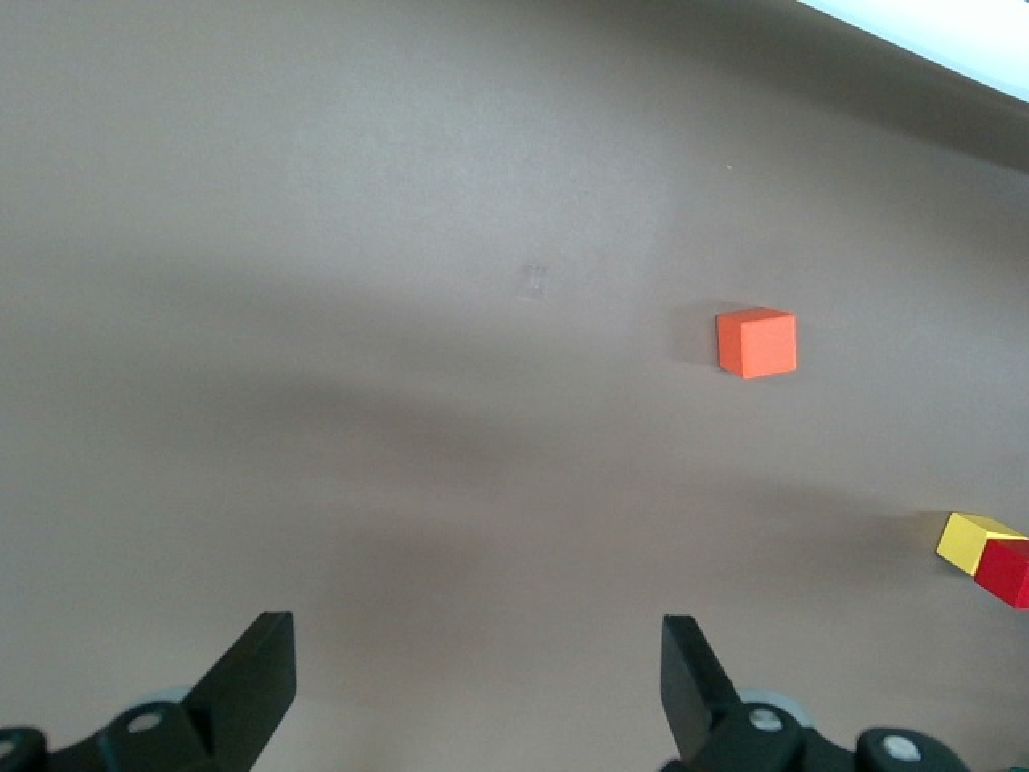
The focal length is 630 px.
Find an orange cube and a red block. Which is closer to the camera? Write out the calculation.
Orange cube: pixel (756, 336), depth: about 52.9 cm
Red block: pixel (1002, 571), depth: about 59.7 cm
Compare the depths: 52.9 < 59.7
Closer to the camera: orange cube
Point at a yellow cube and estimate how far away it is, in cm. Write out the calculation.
Location: (967, 534)
Edges: (965, 572), (991, 520)
Apparent size = sqrt((991 - 965)^2 + (572 - 520)^2) = 58 px
Real size: about 6.0 cm
Distance from the camera = focal length * real size / apparent size = 630 * 6.0 / 58 = 65.2 cm
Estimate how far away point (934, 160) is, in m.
0.558
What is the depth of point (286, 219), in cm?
49.7
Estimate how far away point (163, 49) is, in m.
0.456
